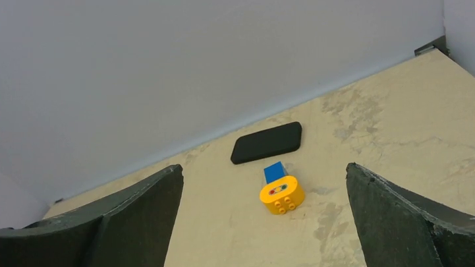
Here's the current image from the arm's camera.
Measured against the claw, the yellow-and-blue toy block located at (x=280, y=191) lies right.
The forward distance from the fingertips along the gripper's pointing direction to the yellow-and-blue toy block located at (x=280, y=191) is 15.1 centimeters.
